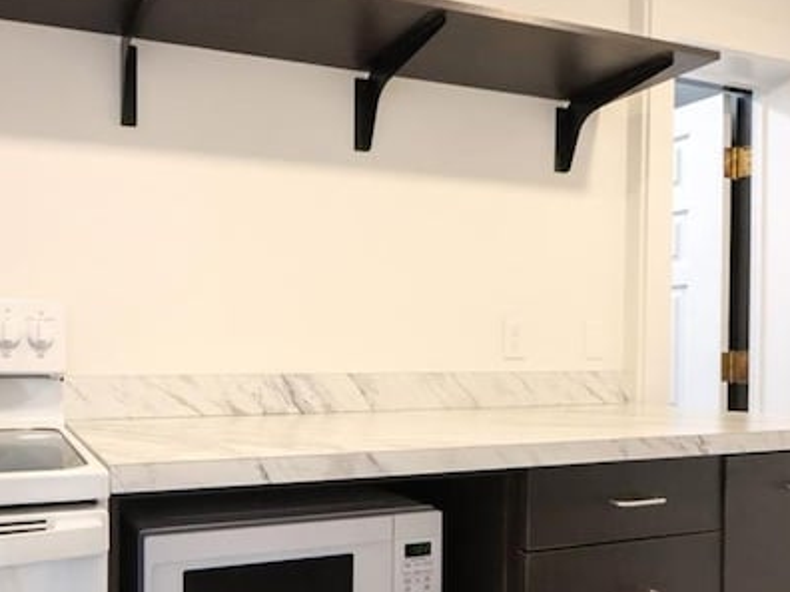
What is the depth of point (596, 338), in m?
2.346
